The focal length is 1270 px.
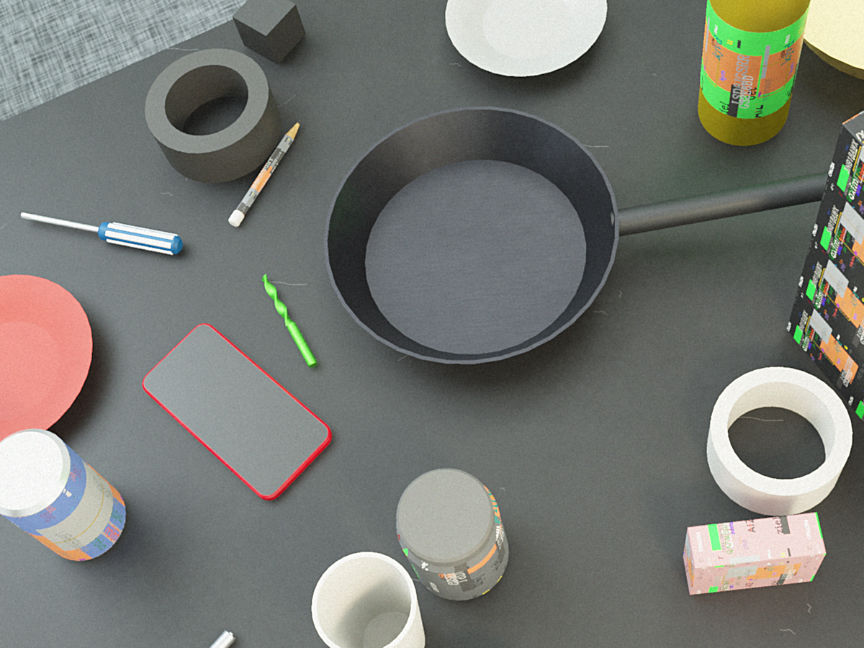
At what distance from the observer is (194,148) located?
1.095m

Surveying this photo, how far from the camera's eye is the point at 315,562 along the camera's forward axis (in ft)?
3.177

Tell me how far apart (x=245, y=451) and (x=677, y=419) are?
34.0cm

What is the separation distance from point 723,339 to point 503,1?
1.284 feet

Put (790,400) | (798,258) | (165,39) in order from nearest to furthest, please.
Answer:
1. (790,400)
2. (798,258)
3. (165,39)

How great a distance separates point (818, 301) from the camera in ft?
3.006

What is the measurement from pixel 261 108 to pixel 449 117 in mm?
166

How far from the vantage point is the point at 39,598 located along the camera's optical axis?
985 mm

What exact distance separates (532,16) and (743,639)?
0.584 meters

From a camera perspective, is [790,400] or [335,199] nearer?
[790,400]

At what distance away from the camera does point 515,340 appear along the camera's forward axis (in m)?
1.023

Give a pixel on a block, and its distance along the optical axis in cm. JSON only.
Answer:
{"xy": [269, 27], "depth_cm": 115.0}

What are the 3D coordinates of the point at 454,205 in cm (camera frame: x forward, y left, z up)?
(108.7, -1.9, 10.1)

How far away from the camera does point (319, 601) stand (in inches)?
33.13

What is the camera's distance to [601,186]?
3.392 ft

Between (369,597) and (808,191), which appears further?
(808,191)

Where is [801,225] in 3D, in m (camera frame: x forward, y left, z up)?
(1.039, -0.302, 0.080)

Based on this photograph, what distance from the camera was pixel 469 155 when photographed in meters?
1.102
